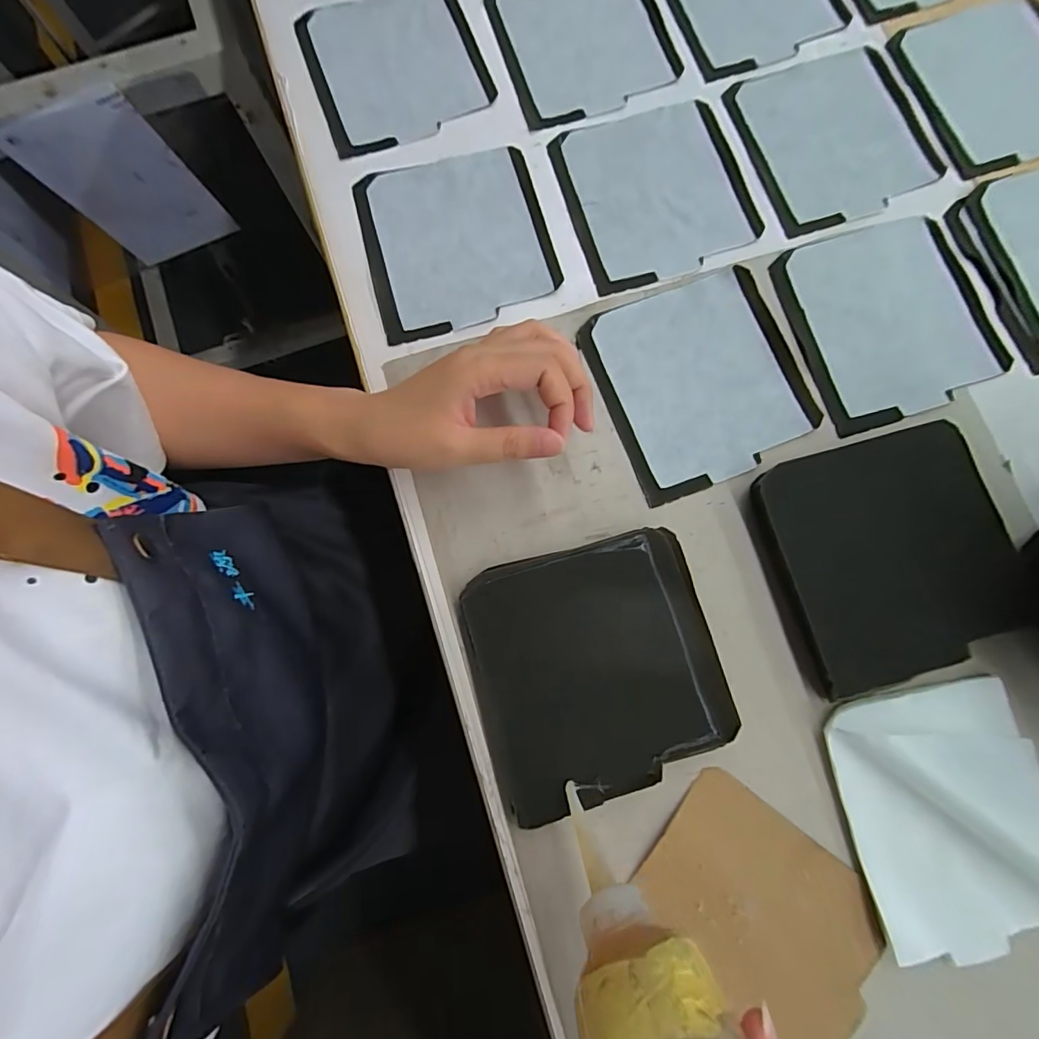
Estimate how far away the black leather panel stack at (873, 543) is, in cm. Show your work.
Endpoints: (844, 445), (932, 671)
Real size ≈ 14.6 cm
Size in pixels = √((932 − 844)² + (671 − 445)²) = 243 px
Focal length ≈ 500 px
Depth = focal length × real size ÷ size in pixels = 500 × 14.6 ÷ 243 = 30.0 cm
